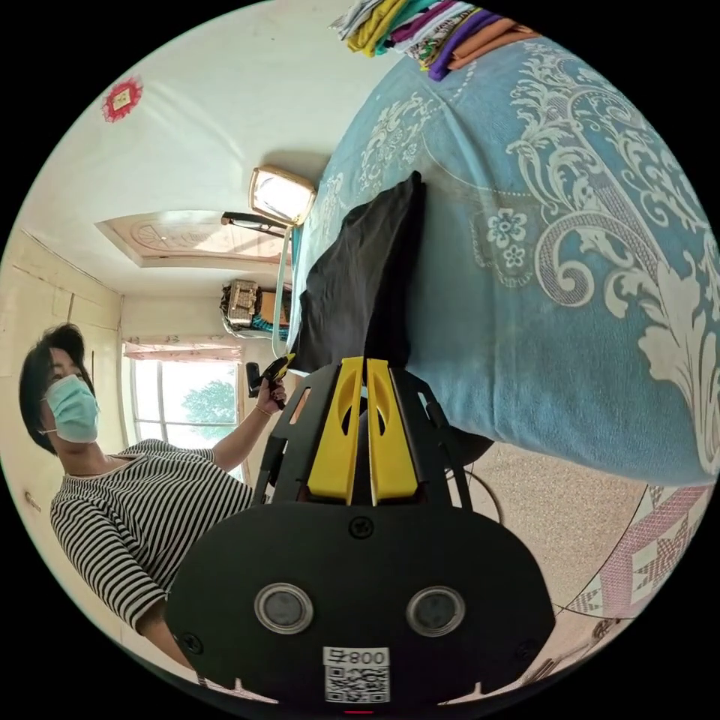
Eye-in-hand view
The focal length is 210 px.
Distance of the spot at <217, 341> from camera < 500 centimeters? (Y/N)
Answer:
Y
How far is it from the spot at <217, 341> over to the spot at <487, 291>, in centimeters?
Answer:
422.9 centimeters or so.
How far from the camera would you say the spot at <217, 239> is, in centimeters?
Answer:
The spot at <217, 239> sits about 175.6 centimeters away.
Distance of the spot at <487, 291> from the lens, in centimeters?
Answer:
It's about 17.7 centimeters away.
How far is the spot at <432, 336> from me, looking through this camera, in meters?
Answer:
Somewhere near 0.244 meters.
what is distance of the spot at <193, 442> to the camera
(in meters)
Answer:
Roughly 3.445 meters from the viewpoint.
